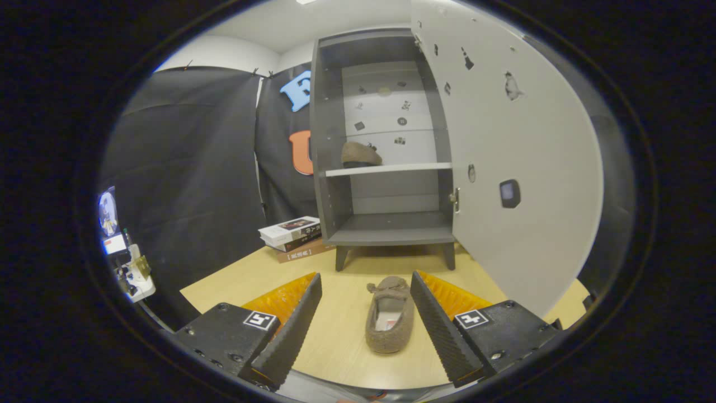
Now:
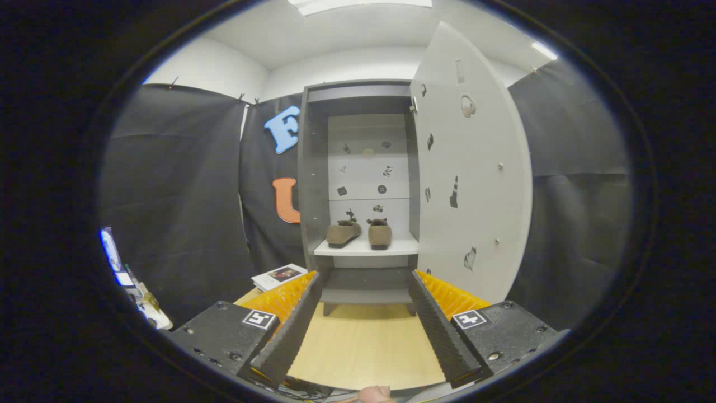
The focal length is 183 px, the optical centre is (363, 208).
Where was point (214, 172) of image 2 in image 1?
[229, 133]
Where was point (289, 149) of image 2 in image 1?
[305, 106]
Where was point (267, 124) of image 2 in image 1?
[282, 89]
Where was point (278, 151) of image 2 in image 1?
[294, 109]
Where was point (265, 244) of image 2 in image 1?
[280, 201]
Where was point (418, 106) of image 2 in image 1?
[420, 36]
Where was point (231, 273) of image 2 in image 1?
[242, 233]
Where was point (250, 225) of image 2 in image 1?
[266, 184]
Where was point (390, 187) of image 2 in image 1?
[411, 119]
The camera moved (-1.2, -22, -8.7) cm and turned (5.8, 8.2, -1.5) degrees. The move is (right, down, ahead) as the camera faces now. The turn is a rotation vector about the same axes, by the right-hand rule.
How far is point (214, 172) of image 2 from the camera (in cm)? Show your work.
Match in image 1: (229, 133)
Lens distortion: too large to triangulate
Depth by eye ≈ 82.7 cm
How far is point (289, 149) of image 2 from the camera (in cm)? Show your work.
Match in image 1: (305, 106)
Lens distortion: too large to triangulate
Depth by eye ≈ 100.4 cm
